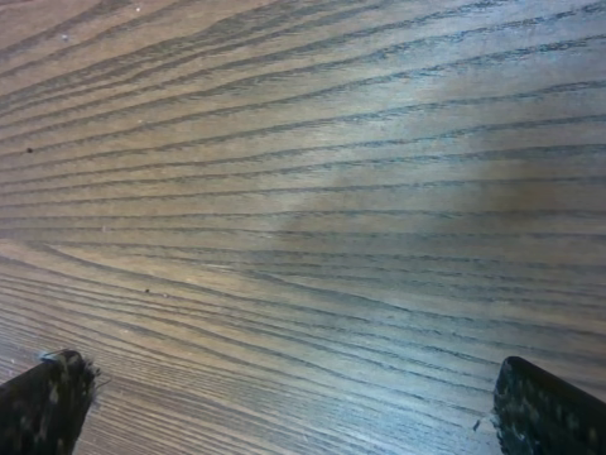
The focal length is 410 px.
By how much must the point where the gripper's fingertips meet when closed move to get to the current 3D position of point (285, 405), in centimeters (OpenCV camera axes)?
(-0.7, 4.8, 9.5)

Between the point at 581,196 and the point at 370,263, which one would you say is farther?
the point at 370,263

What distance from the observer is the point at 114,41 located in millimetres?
178

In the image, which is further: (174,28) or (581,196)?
(174,28)

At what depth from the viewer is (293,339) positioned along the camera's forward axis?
17.9 centimetres

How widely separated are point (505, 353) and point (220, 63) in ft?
0.50

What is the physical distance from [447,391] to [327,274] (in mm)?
64

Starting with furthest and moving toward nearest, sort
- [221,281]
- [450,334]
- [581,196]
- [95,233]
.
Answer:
1. [95,233]
2. [221,281]
3. [450,334]
4. [581,196]

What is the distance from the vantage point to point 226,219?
178 millimetres

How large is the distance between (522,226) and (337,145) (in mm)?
68

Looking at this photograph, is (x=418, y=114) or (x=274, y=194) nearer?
(x=418, y=114)

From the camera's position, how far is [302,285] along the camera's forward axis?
0.17 m

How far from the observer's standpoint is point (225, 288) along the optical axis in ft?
0.61

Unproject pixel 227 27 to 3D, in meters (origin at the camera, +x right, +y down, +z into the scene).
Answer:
(-0.029, -0.077, 0.157)

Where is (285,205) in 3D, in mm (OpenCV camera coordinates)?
(-7, -9, 166)

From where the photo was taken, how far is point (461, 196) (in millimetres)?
140

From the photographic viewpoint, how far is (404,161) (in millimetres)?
144

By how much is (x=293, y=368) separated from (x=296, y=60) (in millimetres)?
129

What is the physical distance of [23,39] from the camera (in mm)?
198

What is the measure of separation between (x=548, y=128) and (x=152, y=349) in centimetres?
20.2

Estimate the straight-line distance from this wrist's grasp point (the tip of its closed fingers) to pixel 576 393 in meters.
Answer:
0.06

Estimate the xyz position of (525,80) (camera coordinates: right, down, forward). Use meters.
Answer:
(0.068, -0.045, 0.125)

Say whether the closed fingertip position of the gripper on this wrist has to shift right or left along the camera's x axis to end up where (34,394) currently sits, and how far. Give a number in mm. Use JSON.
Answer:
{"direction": "left", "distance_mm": 49}

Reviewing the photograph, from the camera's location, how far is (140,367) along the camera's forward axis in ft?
0.73

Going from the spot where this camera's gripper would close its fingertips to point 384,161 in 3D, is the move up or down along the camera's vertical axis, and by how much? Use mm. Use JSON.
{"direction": "up", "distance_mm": 58}

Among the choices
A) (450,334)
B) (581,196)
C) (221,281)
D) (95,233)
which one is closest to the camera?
(581,196)

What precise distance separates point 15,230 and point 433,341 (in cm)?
23.4
